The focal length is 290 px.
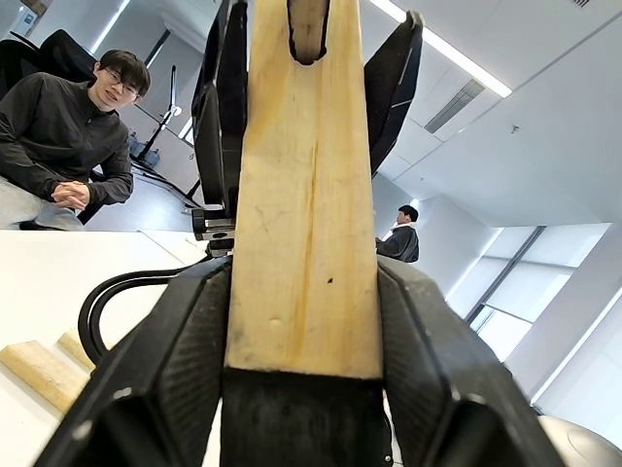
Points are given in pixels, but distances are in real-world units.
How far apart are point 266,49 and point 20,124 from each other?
137.6cm

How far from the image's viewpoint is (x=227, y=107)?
0.10m

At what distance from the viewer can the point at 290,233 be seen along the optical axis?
0.284 ft

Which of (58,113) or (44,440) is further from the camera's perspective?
(58,113)

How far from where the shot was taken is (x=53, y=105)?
1.03 metres

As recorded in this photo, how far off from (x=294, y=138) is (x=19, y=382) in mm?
417

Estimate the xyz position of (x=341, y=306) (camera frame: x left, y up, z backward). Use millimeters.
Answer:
(-8, -16, -79)

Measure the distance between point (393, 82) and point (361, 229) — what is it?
0.07 metres

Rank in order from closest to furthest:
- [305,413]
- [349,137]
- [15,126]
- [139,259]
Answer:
1. [305,413]
2. [349,137]
3. [139,259]
4. [15,126]

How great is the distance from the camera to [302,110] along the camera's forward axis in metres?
0.10

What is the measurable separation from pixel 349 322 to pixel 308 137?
0.198 ft

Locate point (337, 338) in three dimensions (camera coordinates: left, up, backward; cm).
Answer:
(-0.7, -2.4, -7.7)

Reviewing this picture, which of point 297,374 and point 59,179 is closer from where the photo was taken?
point 297,374

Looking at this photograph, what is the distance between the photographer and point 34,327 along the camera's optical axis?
381 mm

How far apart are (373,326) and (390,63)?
0.338ft

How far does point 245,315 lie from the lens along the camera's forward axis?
7.9 cm

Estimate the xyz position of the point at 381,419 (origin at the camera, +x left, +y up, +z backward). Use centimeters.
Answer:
(-1.7, -4.2, -7.2)

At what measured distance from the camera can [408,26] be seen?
115 mm

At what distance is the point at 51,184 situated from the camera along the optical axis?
103.9 centimetres

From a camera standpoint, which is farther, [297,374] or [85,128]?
[85,128]

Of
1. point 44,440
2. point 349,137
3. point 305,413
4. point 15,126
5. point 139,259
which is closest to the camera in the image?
point 305,413

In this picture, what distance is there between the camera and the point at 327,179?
0.09m

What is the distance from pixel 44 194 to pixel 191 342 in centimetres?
135.5
